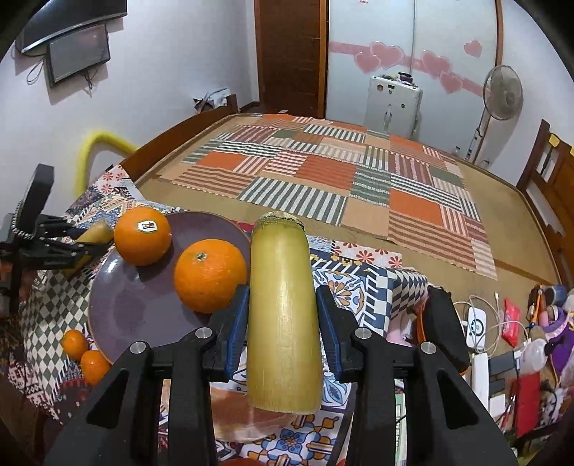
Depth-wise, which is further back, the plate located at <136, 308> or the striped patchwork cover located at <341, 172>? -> striped patchwork cover
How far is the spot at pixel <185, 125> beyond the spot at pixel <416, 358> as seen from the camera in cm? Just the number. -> 83.1
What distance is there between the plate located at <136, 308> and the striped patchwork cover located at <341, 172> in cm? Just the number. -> 68.7
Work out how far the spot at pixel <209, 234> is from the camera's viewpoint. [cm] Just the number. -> 24.0
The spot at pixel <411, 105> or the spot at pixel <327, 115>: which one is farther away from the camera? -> spot at pixel <327, 115>
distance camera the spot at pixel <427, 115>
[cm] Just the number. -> 135.1
